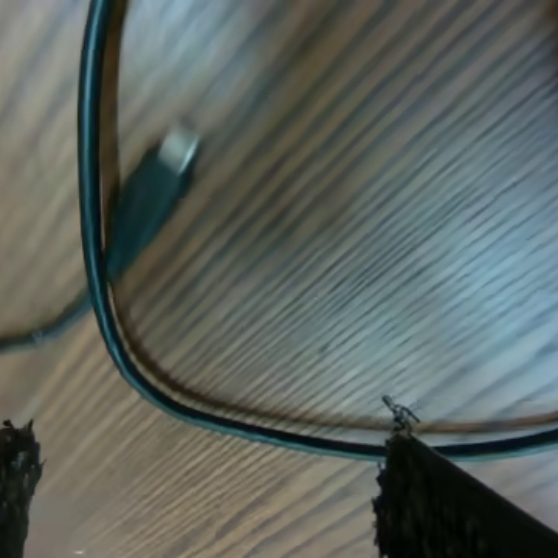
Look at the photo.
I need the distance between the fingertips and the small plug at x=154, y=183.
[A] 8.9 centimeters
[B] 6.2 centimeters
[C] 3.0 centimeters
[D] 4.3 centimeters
B
